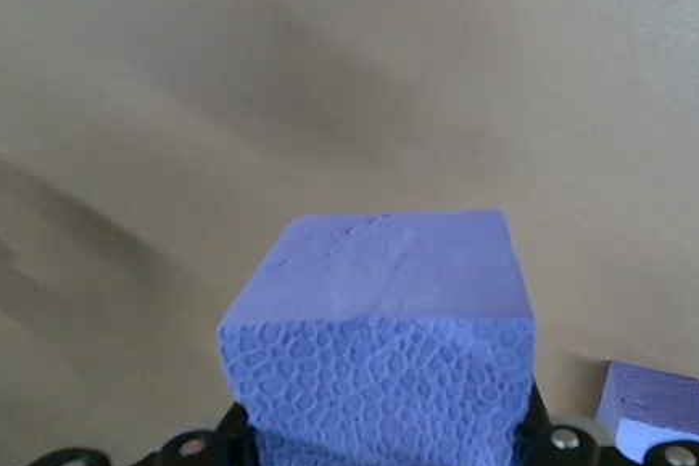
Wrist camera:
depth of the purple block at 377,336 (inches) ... 4.5
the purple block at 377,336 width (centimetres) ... 5.9
